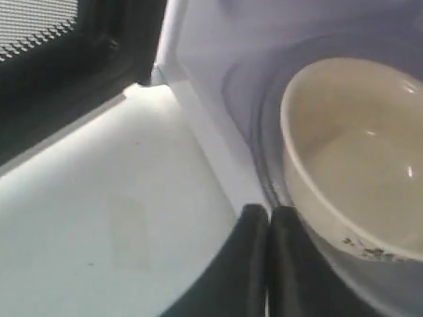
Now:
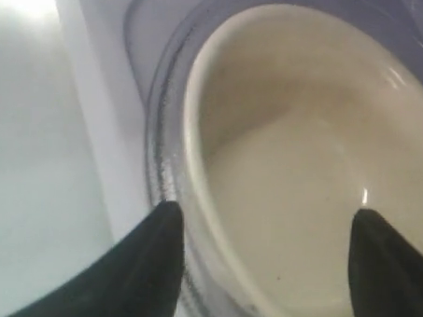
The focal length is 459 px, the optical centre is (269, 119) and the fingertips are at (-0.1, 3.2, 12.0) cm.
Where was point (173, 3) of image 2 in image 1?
[248, 74]
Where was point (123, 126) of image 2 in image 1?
[238, 159]
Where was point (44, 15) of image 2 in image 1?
[164, 103]
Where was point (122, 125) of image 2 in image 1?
[238, 159]
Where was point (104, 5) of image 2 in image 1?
[207, 86]
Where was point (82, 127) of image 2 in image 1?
[206, 169]
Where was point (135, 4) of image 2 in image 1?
[225, 81]
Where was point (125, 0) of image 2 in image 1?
[219, 80]
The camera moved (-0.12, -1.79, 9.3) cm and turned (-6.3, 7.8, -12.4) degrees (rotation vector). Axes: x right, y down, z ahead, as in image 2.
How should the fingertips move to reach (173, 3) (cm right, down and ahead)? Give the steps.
Match in image 1: (248, 74)
Lens distortion: small
Corrected for the turn = (248, 74) rotated by (6.3, -7.8, 12.4) degrees = (200, 11)
Parallax in x = 200 - 173 = 27 px
Pixels from centre = 200 - 269 = -69 px
Depth = (focal length · move right - pixels from centre · move ahead) / parallax = (459 · (-0.12) - (-69) · 9.3) / 27 = (-55.08 - (-641.7)) / 27 = 586.62 / 27 = 21.7 cm
Right of the camera = (x - centre x) · depth / focal length = (173 - 269) · 21.7 / 459 = -4.5 cm
Down from the camera = (y - centre y) · depth / focal length = (3 - 119) · 21.7 / 459 = -5.5 cm
From the fingertips = (right, down, depth) - fingertips = (-4.5, -5.5, 21.7) - (-0.1, 3.2, 12.0) = (-4.4, -8.7, 9.7) cm
Would closing now pinch that exact spot? no
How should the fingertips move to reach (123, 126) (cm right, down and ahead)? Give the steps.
Match in image 1: (238, 159)
Lens distortion: small
Corrected for the turn = (238, 159) rotated by (6.3, -7.8, 12.4) degrees = (172, 94)
Parallax in x = 172 - 123 = 49 px
Pixels from centre = 172 - 269 = -97 px
Depth = (focal length · move right - pixels from centre · move ahead) / parallax = (459 · (-0.12) - (-97) · 9.3) / 49 = (-55.08 - (-902.1)) / 49 = 847.02 / 49 = 17.3 cm
Right of the camera = (x - centre x) · depth / focal length = (123 - 269) · 17.3 / 459 = -5.5 cm
Down from the camera = (y - centre y) · depth / focal length = (126 - 119) · 17.3 / 459 = 0.3 cm
From the fingertips = (right, down, depth) - fingertips = (-5.5, 0.3, 17.3) - (-0.1, 3.2, 12.0) = (-5.4, -2.9, 5.3) cm
Would closing now pinch that exact spot? no
